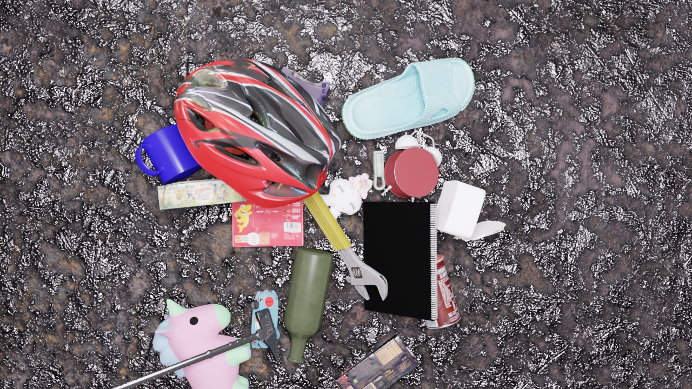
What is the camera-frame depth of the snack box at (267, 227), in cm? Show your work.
Opposite edges: (232, 224), (303, 224)
Physical size across the line of sight ≈ 13.5 cm
Apparent size = 303 − 232 = 71 px
Focal length ≈ 500 px
Distance from the camera = focal length × physical size ÷ apparent size = 500 × 13.5 ÷ 71 = 95.1 cm
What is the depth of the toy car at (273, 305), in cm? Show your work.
Opposite edges: (265, 290), (265, 348)
Physical size across the line of sight ≈ 10.9 cm
Apparent size = 348 − 290 = 58 px
Distance from the camera = focal length × physical size ÷ apparent size = 500 × 10.9 ÷ 58 = 94.0 cm
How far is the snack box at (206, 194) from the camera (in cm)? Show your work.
Opposite edges: (159, 208), (245, 199)
Physical size across the line of sight ≈ 15.2 cm
Apparent size = √((245 − 159)² + (208 − 199)²) = 86 px
Distance from the camera = focal length × physical size ÷ apparent size = 500 × 15.2 ÷ 86 = 88.4 cm
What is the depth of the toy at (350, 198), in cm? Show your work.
Opposite edges: (329, 208), (372, 180)
Physical size across the line of sight ≈ 9.7 cm
Apparent size = √((372 − 329)² + (208 − 180)²) = 51 px
Distance from the camera = focal length × physical size ÷ apparent size = 500 × 9.7 ÷ 51 = 95.1 cm
